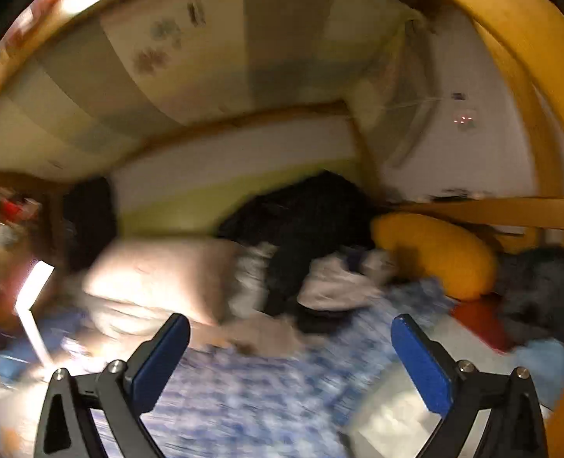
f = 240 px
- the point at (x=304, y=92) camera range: 965 millimeters
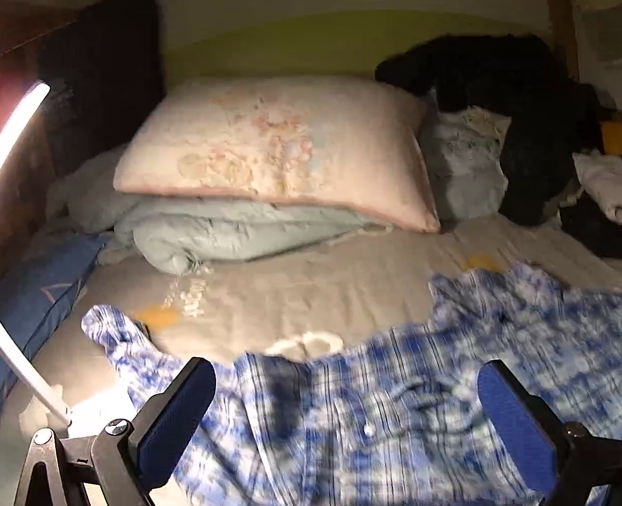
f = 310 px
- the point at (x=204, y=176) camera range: 555 millimeters
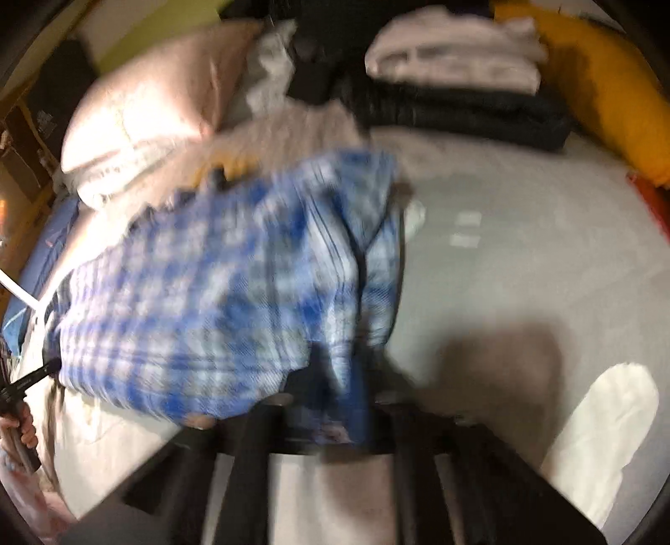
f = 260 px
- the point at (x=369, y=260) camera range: 148 millimeters
